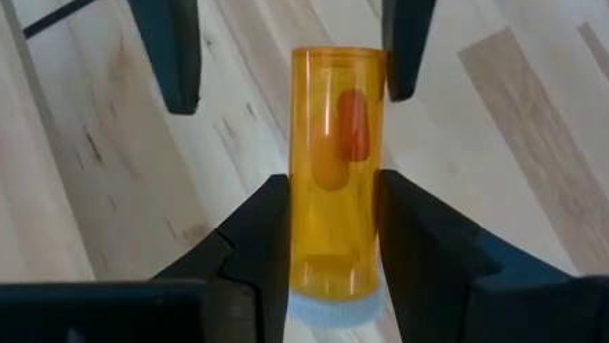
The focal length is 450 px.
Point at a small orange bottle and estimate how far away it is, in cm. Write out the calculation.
Pixel: (337, 85)
Edges: (336, 327), (338, 49)
Apparent size = √((338 - 336)² + (327 - 49)²) = 278 px
True size ≈ 6.2 cm
Distance = focal length × true size / apparent size = 450 × 6.2 / 278 = 10.0 cm
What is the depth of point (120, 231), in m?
0.435
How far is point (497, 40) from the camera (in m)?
0.368
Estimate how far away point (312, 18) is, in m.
0.402
